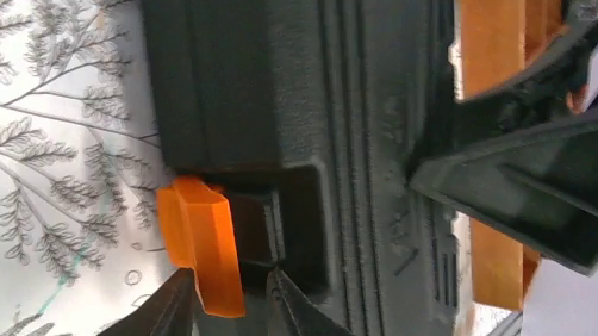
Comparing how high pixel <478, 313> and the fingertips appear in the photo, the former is lower.
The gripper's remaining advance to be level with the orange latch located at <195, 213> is 1 centimeter.
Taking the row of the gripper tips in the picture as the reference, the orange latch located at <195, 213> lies above it.
